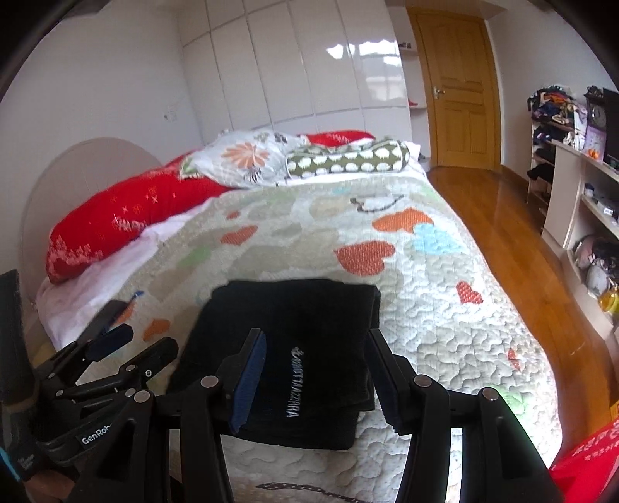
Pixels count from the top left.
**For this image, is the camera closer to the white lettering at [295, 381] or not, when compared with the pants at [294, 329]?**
Yes.

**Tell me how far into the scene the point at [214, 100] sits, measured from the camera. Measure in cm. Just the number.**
184.5

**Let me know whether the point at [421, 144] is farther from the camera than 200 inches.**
No.

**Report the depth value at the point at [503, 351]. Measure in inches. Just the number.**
7.5

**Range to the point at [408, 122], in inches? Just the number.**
66.8

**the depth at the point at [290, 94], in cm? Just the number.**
173.6

